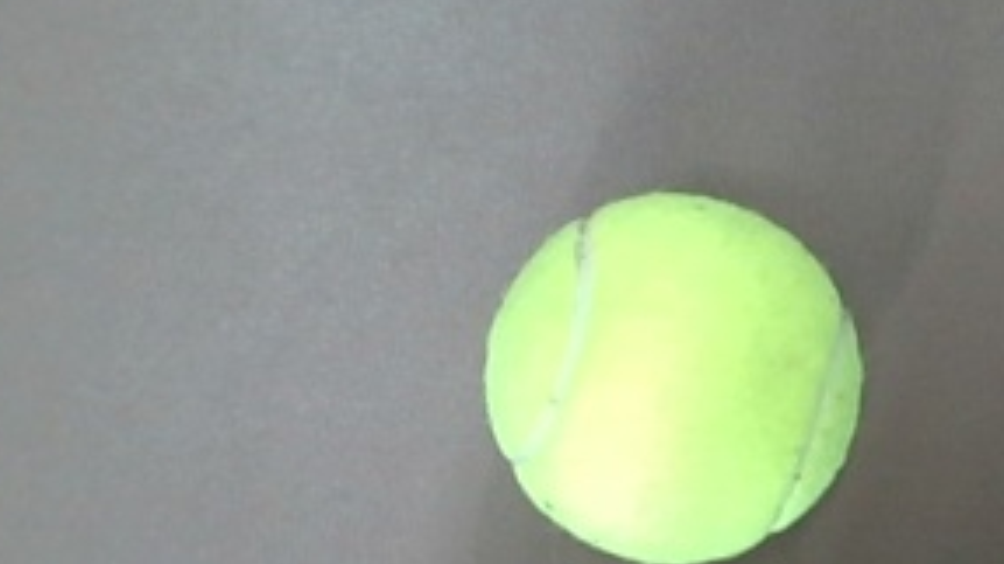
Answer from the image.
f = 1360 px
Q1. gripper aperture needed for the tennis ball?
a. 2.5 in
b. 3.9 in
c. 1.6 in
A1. a

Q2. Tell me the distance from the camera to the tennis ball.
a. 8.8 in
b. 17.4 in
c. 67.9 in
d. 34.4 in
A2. a

